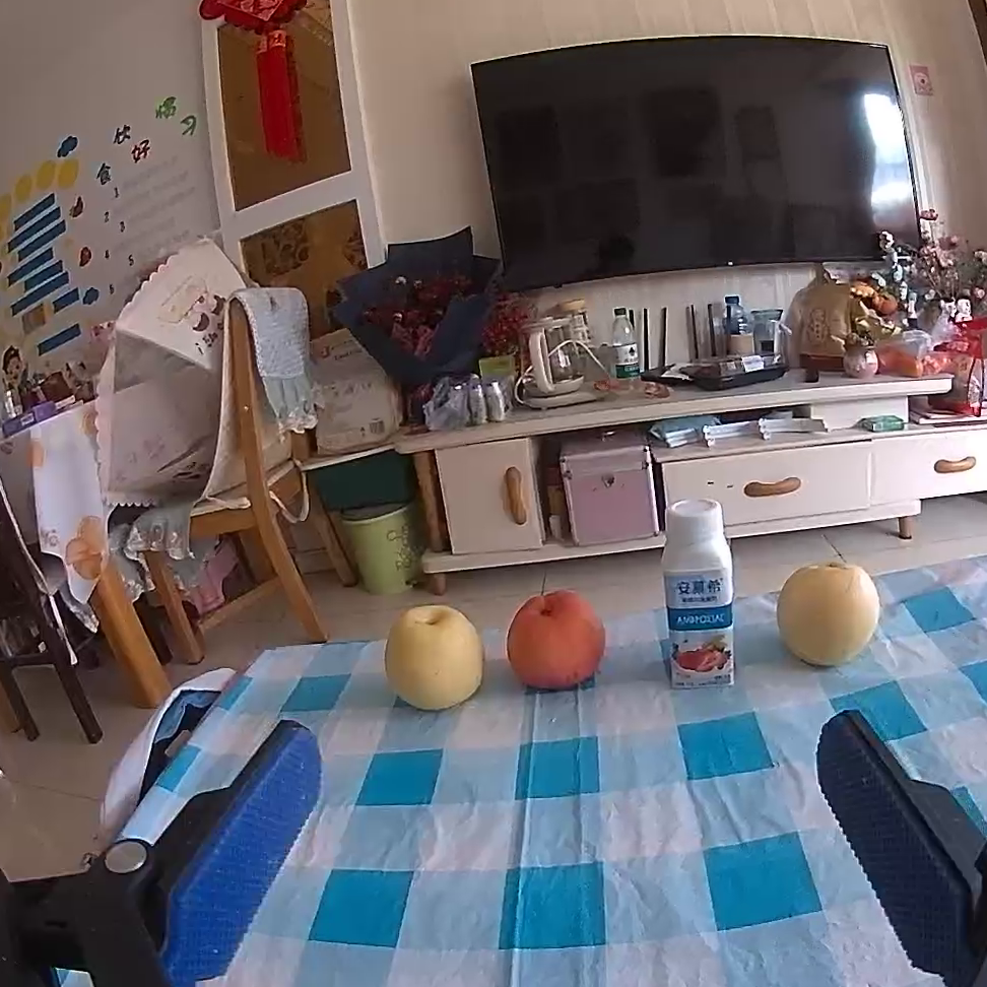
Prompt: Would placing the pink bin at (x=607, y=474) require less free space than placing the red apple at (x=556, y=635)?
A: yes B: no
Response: B: no

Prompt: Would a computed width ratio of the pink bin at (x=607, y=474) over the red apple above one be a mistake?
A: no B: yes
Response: A: no

